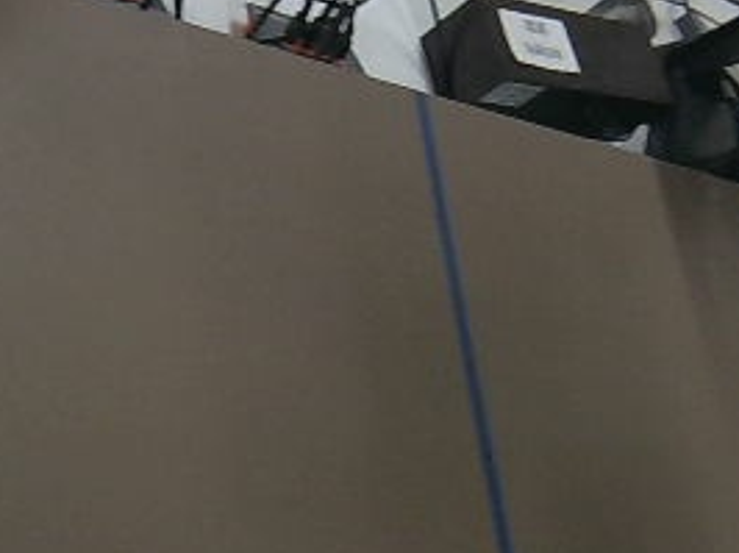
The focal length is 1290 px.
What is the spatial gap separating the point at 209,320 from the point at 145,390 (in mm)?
63

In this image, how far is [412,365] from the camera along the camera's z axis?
0.775m

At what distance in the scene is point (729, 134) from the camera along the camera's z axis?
1.074 meters

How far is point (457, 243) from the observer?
2.766 ft

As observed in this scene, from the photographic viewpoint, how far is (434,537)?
0.735 meters

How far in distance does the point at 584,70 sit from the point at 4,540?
63.7cm

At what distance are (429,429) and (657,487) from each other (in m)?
0.191

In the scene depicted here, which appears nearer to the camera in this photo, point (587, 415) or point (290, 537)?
point (290, 537)

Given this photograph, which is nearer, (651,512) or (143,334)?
(143,334)

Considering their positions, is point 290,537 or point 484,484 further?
point 484,484

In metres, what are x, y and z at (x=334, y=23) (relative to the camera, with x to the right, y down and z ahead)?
(-0.026, -0.182, 0.947)

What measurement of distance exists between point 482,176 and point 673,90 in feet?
0.912

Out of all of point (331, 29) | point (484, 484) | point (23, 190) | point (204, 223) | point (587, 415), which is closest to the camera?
point (23, 190)

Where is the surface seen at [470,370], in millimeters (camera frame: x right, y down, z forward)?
(62, 59, 805)

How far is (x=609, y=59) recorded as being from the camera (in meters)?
1.056

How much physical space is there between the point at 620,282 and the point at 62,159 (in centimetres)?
43.1

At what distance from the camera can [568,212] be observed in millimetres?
923

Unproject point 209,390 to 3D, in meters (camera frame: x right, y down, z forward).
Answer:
(-0.084, 0.060, 0.676)

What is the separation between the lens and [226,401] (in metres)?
0.680

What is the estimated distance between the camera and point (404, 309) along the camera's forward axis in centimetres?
79.0

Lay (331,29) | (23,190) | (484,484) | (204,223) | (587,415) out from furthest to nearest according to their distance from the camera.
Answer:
1. (331,29)
2. (587,415)
3. (484,484)
4. (204,223)
5. (23,190)

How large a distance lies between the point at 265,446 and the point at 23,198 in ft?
0.596

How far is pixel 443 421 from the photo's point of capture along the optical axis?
0.773 metres
